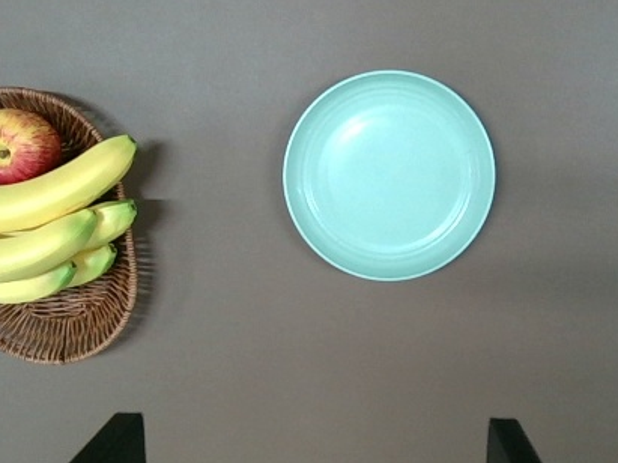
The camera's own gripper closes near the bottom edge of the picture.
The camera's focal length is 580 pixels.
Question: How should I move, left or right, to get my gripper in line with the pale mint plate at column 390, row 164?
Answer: right

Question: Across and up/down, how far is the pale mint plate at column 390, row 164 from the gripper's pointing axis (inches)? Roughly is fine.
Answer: right 2 in, up 4 in

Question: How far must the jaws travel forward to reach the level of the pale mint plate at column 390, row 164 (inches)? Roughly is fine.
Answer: 16 in

